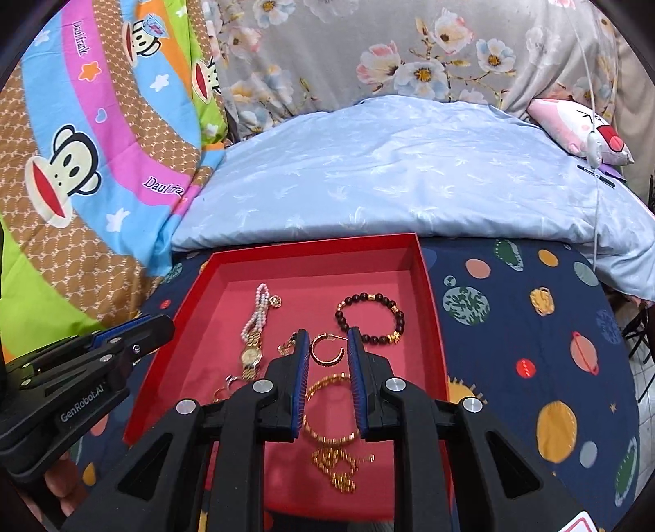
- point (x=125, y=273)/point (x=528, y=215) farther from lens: point (x=125, y=273)
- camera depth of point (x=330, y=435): 16.4 cm
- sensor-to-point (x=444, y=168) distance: 39.0 cm
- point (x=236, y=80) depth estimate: 77.1 cm
